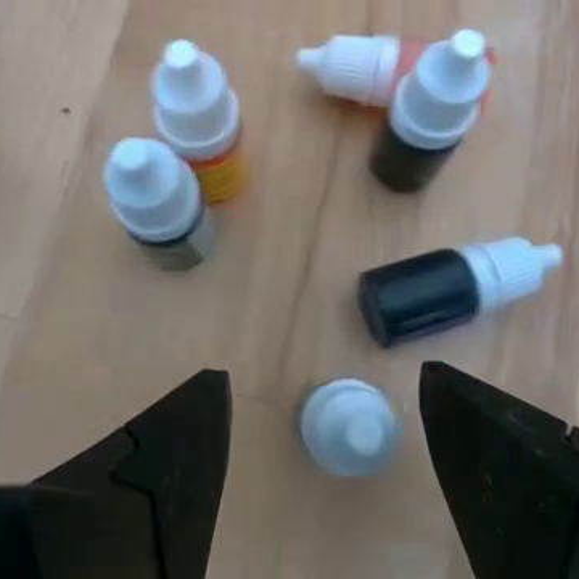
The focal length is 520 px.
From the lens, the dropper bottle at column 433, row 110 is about 10.5 cm away.
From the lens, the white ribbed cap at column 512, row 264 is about 12.0 cm away.
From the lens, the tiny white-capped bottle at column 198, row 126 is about 10.4 cm away.
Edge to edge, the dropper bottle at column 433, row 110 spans 1.7 cm.
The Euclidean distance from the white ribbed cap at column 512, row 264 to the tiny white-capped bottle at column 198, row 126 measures 7.6 cm.
